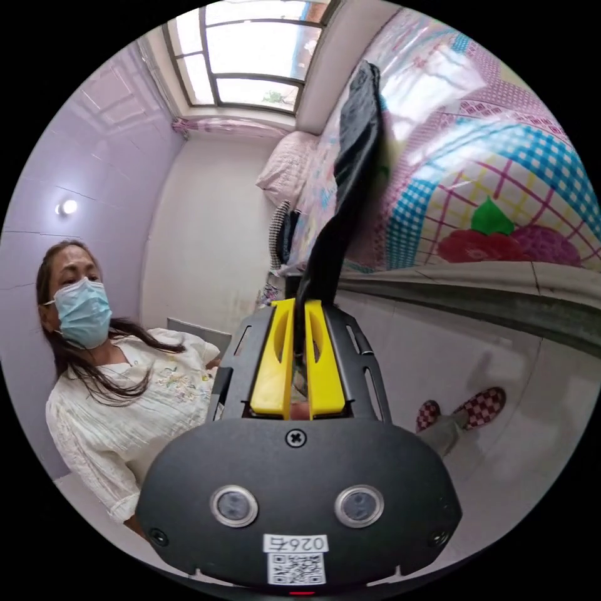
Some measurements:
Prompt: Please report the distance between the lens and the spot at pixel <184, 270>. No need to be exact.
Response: 2.6 m.

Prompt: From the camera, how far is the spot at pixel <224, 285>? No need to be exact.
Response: 2.7 m.

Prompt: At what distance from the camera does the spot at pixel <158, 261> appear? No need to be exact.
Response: 2.5 m.

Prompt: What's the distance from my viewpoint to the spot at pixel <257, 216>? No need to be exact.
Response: 2.4 m.

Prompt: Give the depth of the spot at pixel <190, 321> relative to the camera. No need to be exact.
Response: 2.8 m.

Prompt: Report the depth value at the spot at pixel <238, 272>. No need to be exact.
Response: 2.7 m.

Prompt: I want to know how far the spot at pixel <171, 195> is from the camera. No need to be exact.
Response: 2.1 m.

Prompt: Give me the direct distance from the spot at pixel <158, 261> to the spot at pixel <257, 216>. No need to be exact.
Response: 1.9 m.

